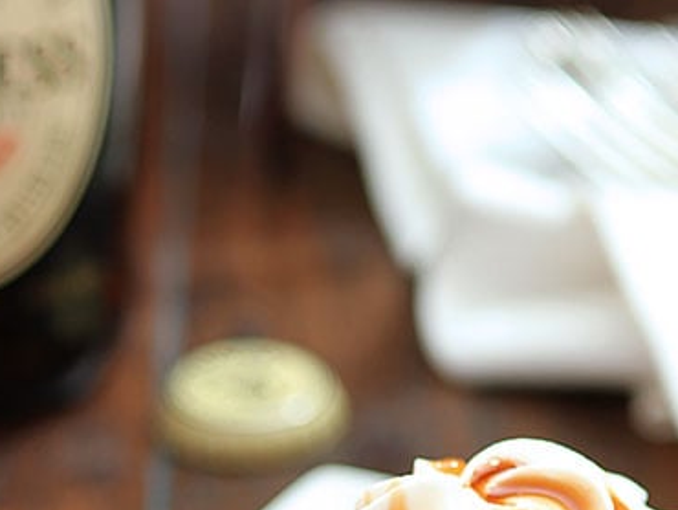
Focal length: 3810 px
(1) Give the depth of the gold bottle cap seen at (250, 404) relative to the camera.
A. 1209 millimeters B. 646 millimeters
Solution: B
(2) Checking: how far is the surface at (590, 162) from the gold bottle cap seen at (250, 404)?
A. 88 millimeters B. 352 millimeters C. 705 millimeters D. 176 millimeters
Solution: A
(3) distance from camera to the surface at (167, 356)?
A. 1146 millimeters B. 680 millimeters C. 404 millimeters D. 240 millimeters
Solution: B
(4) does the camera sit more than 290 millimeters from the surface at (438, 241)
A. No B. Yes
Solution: B
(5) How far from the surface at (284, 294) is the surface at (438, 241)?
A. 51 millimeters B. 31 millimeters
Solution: B
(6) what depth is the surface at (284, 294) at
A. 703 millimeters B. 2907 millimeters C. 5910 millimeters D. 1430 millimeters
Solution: A
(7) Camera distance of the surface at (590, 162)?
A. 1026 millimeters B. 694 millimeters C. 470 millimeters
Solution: B
